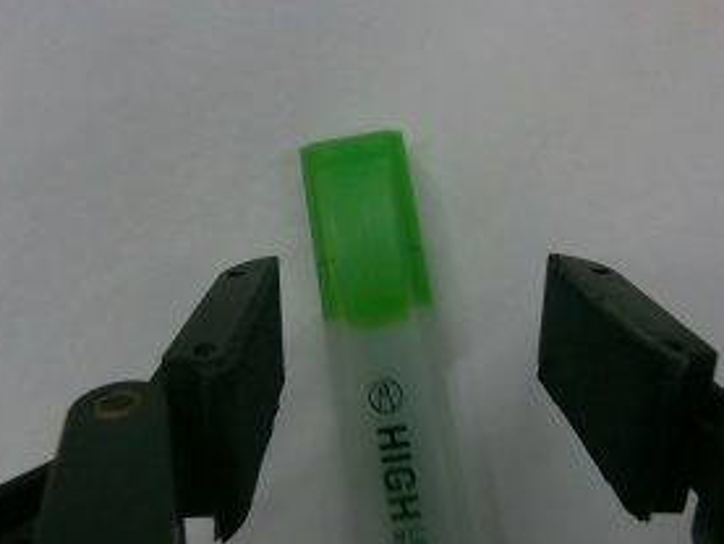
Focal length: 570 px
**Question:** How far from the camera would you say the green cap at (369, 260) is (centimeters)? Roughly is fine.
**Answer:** 13 centimeters

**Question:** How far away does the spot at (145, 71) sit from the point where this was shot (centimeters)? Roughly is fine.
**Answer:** 15 centimeters

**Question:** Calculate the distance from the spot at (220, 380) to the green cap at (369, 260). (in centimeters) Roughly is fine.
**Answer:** 7 centimeters

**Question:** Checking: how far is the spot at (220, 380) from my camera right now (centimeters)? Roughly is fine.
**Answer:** 7 centimeters

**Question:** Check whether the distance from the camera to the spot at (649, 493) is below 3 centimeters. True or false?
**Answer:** false

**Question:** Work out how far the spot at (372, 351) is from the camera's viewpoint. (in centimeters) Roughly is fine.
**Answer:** 13 centimeters

